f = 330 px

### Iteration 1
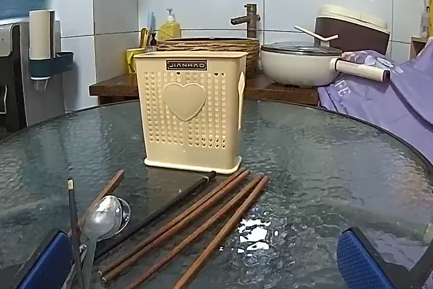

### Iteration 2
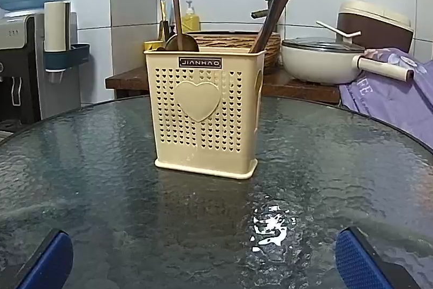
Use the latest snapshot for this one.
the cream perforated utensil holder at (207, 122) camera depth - 0.402 m
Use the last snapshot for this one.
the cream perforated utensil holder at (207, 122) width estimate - 0.136 m
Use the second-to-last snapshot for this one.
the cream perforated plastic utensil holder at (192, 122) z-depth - 0.429 m
